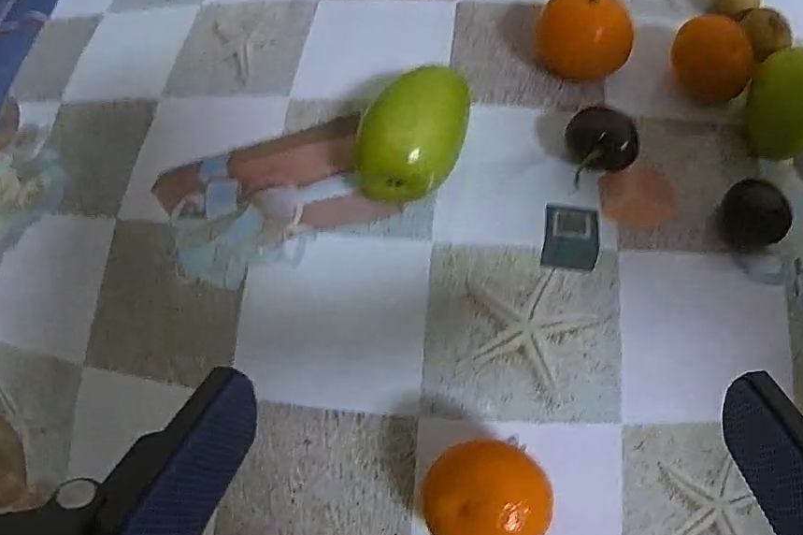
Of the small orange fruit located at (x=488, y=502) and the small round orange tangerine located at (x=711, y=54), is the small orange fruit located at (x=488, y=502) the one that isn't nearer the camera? No
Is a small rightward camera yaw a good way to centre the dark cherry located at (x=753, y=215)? Yes
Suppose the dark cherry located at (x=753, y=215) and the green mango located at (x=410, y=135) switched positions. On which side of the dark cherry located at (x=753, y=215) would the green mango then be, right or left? Right
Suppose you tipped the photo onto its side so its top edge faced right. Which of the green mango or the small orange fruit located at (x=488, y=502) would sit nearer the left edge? The small orange fruit
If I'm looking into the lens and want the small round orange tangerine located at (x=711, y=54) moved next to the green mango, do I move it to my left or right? Right
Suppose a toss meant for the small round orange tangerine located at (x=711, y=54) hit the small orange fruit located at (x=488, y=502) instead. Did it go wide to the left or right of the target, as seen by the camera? Left
